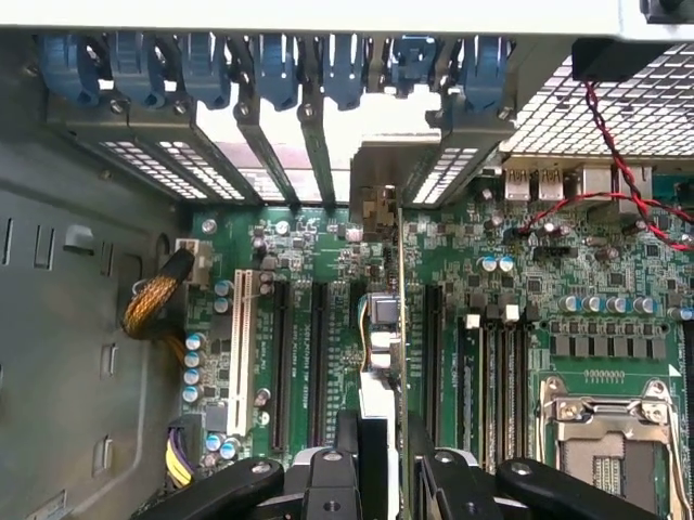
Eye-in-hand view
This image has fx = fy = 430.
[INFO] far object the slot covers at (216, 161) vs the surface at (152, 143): slot covers at (216, 161)
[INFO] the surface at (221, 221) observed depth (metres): 0.24
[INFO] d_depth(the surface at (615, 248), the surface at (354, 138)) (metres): 0.09
